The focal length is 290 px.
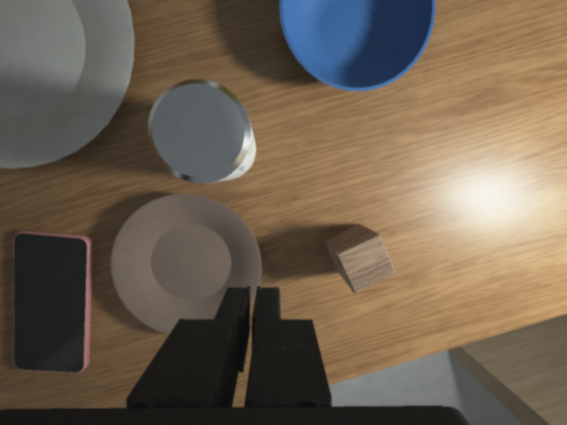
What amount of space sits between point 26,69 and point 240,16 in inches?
8.42

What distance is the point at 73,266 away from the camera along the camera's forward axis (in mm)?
300

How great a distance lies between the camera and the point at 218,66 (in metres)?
0.293

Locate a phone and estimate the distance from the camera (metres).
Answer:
(51, 301), 0.303 metres

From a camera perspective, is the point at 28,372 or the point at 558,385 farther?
the point at 558,385

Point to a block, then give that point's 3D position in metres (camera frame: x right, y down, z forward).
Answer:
(360, 257), at (0.071, 0.041, 0.266)

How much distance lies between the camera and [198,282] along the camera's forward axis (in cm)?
31.5

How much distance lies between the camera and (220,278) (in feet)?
1.038

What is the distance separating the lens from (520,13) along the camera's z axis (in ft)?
1.006

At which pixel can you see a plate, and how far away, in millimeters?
(182, 259), 311 millimeters

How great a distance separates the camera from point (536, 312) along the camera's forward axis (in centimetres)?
35.3

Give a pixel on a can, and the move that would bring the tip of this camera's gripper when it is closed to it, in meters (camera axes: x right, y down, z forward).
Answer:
(201, 132), offset (-0.038, -0.097, 0.046)

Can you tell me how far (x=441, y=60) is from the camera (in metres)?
0.307

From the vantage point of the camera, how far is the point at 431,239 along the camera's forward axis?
332 mm

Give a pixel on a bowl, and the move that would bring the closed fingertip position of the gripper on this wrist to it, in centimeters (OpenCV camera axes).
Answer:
(357, 38), offset (9.0, -22.4, 15.7)

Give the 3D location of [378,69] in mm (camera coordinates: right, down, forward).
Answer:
(96, -144, 289)

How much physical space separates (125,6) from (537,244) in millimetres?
507

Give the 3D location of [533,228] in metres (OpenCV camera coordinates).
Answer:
(0.295, 0.019, 0.339)

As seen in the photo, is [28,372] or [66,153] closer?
[66,153]

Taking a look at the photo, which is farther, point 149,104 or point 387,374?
point 387,374

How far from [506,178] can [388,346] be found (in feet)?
0.783

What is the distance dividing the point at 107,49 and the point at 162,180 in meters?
0.131
